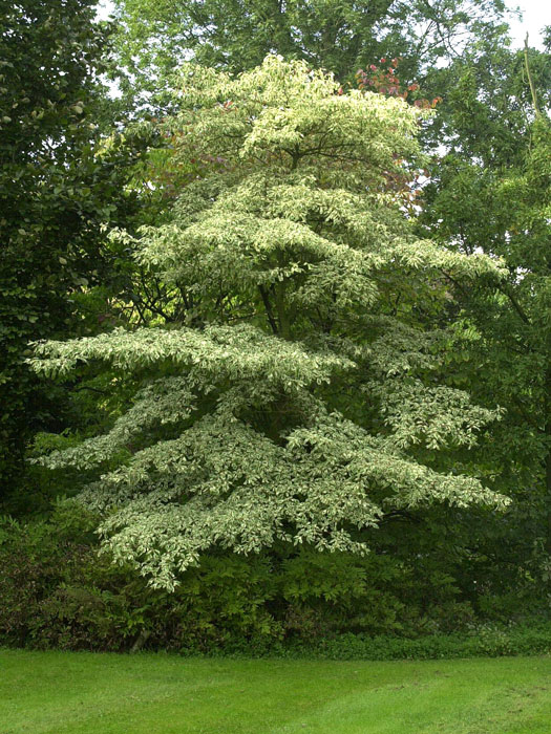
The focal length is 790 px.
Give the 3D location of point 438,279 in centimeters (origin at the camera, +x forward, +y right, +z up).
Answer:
(1042, 215, 116)

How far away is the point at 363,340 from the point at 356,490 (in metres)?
2.80

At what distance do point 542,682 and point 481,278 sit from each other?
475 cm

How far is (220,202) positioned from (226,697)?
5148 mm

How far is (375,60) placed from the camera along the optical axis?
1941cm

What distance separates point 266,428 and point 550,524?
12.3 feet

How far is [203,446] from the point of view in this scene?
8180 millimetres

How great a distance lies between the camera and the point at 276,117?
28.1 feet

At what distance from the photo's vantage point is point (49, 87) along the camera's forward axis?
439 inches

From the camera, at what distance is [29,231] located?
32.6 ft

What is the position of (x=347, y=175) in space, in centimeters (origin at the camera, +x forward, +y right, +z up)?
(943, 87, 229)

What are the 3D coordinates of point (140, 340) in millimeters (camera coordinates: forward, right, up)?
(7867, -1352, 267)

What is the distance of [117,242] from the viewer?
11.1m

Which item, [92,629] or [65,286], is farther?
[65,286]

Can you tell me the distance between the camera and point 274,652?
8391mm

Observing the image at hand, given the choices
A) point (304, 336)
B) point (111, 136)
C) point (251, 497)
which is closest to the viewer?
point (251, 497)

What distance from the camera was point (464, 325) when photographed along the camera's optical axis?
970 cm

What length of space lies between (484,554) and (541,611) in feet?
3.36

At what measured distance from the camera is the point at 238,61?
1922cm

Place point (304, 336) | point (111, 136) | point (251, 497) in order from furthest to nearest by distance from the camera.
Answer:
point (111, 136)
point (304, 336)
point (251, 497)

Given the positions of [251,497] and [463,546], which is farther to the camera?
[463,546]

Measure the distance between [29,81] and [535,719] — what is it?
32.8 feet
